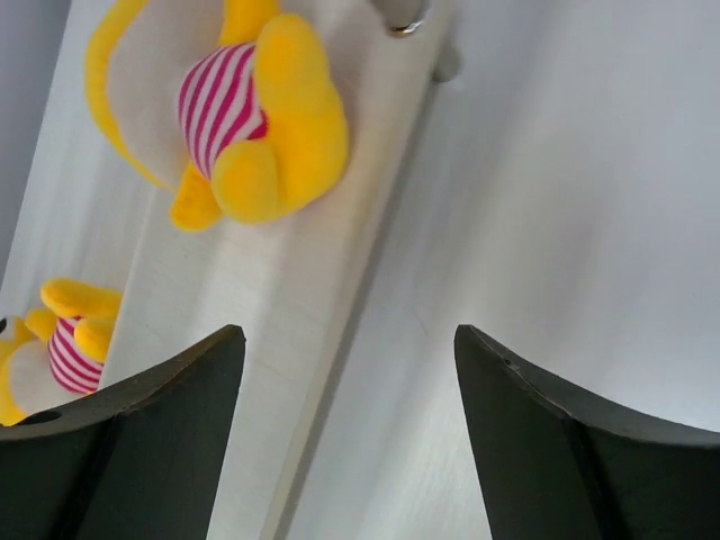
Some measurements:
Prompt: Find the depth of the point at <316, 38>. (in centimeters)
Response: Approximately 20.3 cm.

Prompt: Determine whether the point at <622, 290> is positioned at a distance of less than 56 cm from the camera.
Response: Yep.

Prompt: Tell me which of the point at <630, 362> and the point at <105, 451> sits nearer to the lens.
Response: The point at <105, 451>.

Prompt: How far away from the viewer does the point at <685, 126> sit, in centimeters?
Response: Approximately 22.8 cm.

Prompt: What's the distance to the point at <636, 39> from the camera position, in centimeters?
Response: Approximately 24.2 cm.

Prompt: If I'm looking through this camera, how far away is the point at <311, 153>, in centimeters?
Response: Approximately 21.8 cm.

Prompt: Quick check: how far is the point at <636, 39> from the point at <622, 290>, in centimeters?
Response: Approximately 14.0 cm.

